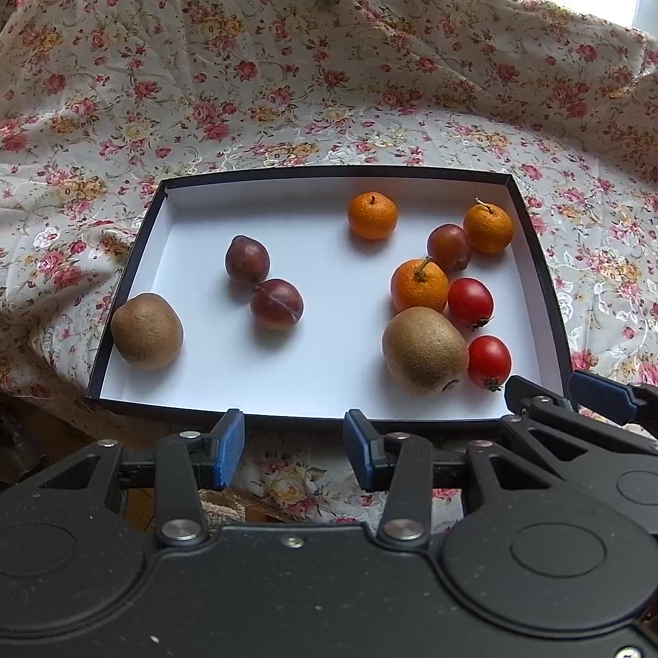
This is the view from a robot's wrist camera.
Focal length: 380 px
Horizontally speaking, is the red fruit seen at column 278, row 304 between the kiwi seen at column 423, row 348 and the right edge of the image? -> no
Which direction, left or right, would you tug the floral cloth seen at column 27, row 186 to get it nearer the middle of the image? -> right
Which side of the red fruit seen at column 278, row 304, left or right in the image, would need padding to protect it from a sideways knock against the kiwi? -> right
